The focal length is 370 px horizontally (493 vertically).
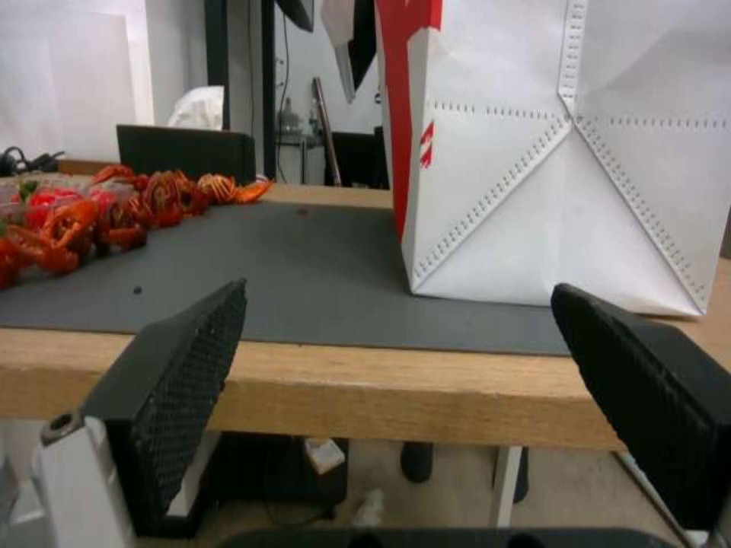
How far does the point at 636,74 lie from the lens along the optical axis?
8.61 inches

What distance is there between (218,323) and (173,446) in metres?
0.03

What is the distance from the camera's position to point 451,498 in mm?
1168

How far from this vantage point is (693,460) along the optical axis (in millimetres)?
70

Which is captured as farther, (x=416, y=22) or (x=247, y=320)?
(x=416, y=22)

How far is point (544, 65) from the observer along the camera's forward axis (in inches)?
8.77

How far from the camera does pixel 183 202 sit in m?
0.45

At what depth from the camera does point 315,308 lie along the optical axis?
9.05 inches

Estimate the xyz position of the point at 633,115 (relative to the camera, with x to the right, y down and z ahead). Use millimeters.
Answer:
(169, -73, 223)

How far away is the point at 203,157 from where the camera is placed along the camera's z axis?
709 mm

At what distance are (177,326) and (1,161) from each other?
0.84m

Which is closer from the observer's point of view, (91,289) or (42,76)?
(91,289)

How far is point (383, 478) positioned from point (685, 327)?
1.10 metres

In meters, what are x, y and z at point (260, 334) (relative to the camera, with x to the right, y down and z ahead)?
(-0.055, 0.025, 0.197)

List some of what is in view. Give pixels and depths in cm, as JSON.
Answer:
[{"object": "shells", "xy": [115, 208], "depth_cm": 31.8}, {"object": "bag", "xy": [564, 153], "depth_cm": 23.2}]

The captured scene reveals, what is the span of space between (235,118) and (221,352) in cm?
101.5

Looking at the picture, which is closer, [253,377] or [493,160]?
[253,377]

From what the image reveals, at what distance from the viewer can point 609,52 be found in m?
0.22
